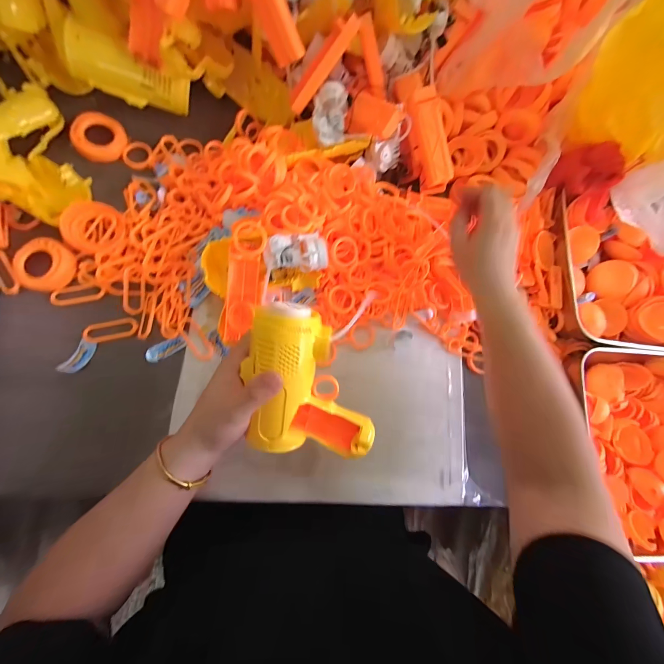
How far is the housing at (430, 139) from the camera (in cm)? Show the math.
Endpoints: (418, 88), (439, 191)
Real span ≈ 13.4 cm
Span in the image = √((439 - 418)² + (191 - 88)²) = 105 px
Focal length ≈ 300 px
Distance from the camera = focal length · real span / span in the image = 300 · 13.4 / 105 = 38.3 cm
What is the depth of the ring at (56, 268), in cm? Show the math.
Endpoints: (11, 264), (76, 264)
Real span ≈ 7.2 cm
Span in the image = 76 - 11 = 65 px
Distance from the camera = focal length · real span / span in the image = 300 · 7.2 / 65 = 33.2 cm
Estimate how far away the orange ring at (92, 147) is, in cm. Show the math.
Endpoints: (69, 137), (127, 137)
Real span ≈ 7.2 cm
Span in the image = 127 - 69 = 58 px
Distance from the camera = focal length · real span / span in the image = 300 · 7.2 / 58 = 37.2 cm
